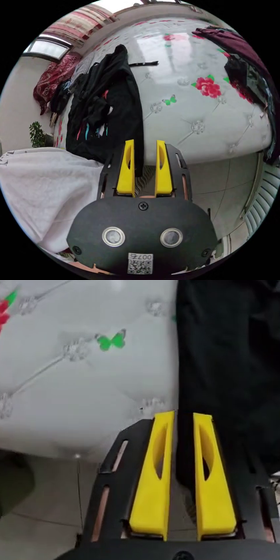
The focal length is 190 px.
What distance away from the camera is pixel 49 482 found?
40.13 inches

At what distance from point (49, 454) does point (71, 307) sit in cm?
18.7

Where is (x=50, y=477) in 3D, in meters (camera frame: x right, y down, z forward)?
(-0.532, 0.322, 1.021)

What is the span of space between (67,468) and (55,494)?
0.184m

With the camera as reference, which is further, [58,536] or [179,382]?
[58,536]

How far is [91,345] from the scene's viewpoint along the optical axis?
21.2 centimetres

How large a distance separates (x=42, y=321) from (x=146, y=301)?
0.460ft

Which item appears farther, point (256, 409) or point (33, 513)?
point (33, 513)

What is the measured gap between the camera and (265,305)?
0.204m

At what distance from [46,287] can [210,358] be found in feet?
0.830

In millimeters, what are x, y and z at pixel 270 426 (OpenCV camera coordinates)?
(158, 10, 191)

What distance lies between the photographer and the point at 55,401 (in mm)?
209

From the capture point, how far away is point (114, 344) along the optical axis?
8.37 inches

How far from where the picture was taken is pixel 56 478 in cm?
102.1

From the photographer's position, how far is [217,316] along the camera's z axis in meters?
0.200

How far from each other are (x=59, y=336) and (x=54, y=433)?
0.115 meters

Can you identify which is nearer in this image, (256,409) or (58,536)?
(256,409)

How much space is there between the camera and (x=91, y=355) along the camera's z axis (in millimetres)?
211

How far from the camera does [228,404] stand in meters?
0.193

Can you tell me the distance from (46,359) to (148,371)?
0.414 ft

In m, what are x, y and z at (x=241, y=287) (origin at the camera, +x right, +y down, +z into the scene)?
(0.138, -0.199, 0.205)
